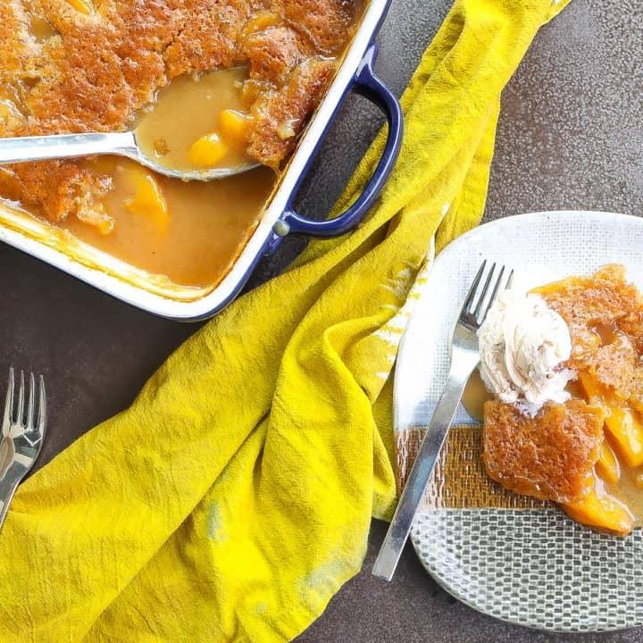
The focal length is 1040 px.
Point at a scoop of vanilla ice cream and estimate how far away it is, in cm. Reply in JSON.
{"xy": [524, 351], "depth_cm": 57.4}
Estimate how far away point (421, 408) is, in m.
0.594
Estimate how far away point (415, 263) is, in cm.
58.6
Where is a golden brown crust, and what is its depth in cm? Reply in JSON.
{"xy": [543, 448], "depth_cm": 58.0}
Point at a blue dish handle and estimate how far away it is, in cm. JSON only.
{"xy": [378, 177], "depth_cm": 53.3}
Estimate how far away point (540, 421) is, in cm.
58.3
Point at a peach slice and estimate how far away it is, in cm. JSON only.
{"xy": [601, 513], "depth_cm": 57.9}
